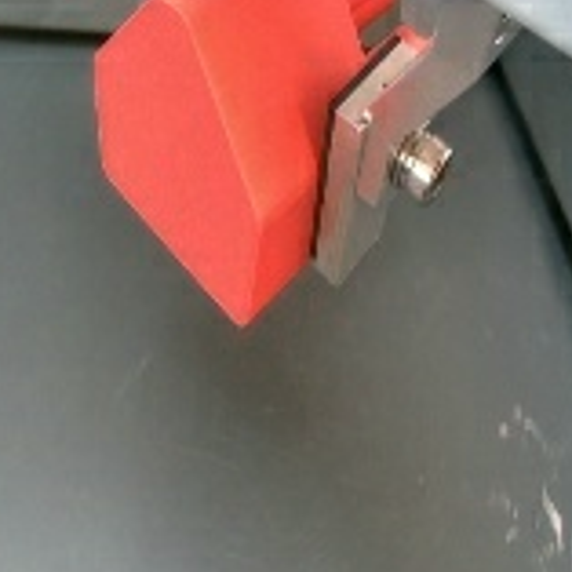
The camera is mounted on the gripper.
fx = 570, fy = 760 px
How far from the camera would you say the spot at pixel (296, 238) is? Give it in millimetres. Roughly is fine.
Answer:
128
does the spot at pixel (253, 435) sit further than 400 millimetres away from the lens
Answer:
no
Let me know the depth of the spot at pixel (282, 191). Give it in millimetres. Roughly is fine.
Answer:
117
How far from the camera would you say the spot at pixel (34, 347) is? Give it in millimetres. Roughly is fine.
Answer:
186
